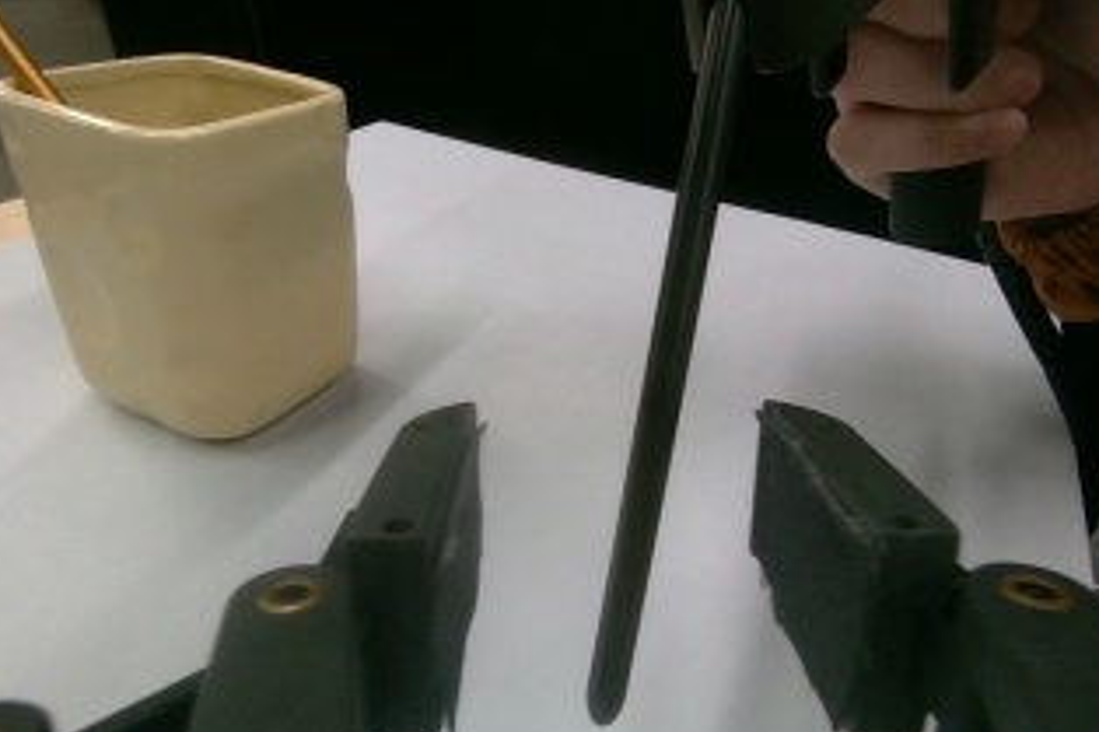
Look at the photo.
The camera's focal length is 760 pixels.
Pushing the cream square cup leftward: does that bring it nearer the image centre? Format: JSON
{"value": "no"}
Viewed in portrait after an anticlockwise quarter-turn, does the cream square cup lie toward the top or bottom? Format: JSON
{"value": "bottom"}
